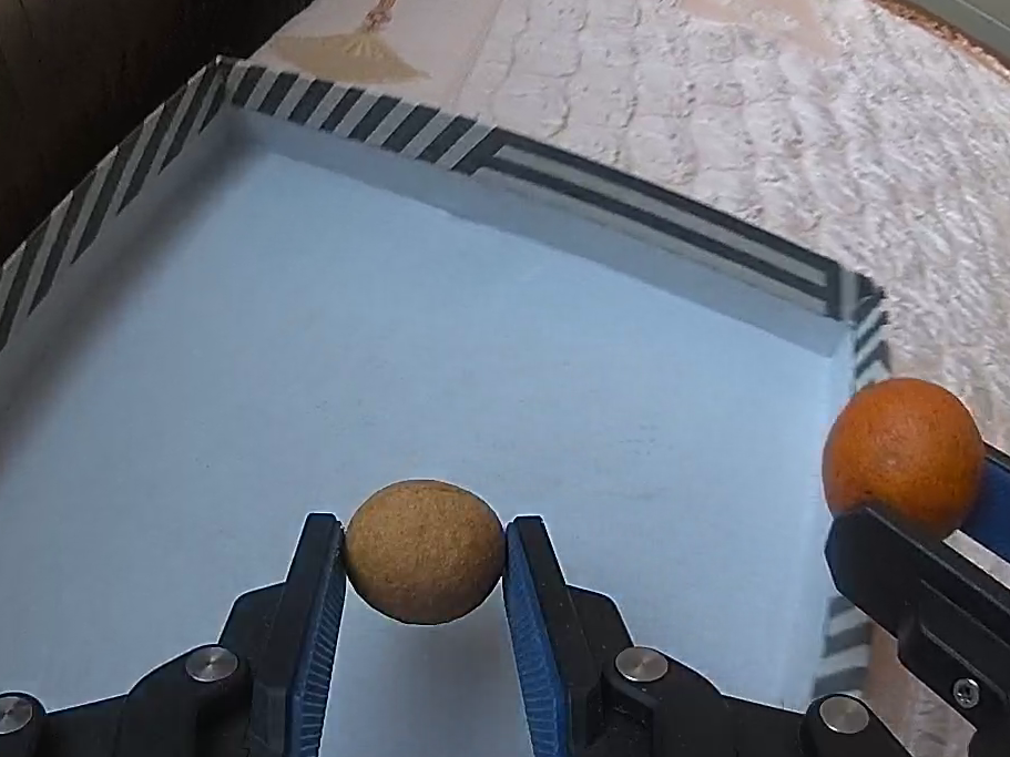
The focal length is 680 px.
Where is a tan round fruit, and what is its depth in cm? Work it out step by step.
Location: (426, 544)
Edges: (345, 551), (503, 551)
Apparent size = 503 - 345 = 158 px
True size ≈ 2.7 cm
Distance from the camera = focal length × true size / apparent size = 680 × 2.7 / 158 = 11.6 cm
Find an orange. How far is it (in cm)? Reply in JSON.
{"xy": [906, 445], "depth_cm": 9.4}
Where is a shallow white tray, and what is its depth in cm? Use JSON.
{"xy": [308, 319], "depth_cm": 19.2}
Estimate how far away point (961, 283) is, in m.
0.225
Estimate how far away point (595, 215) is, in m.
0.196
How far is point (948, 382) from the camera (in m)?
0.195
